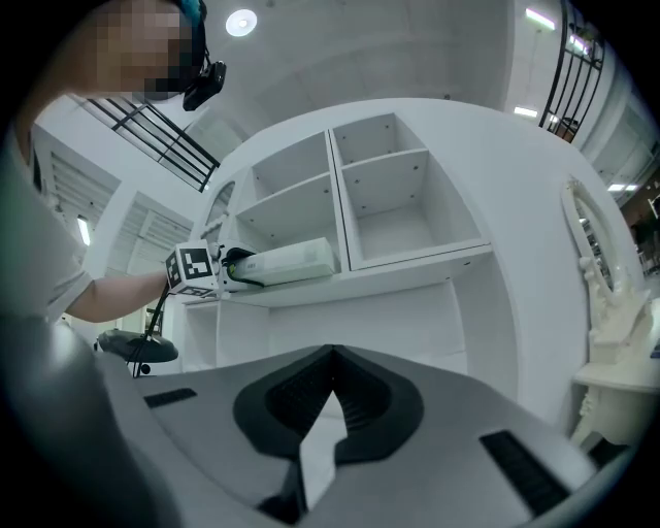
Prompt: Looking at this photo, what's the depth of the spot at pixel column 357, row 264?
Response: Approximately 29.9 cm

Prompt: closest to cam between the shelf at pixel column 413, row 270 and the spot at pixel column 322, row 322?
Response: The shelf at pixel column 413, row 270

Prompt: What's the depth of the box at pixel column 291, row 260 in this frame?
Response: Approximately 30.3 cm

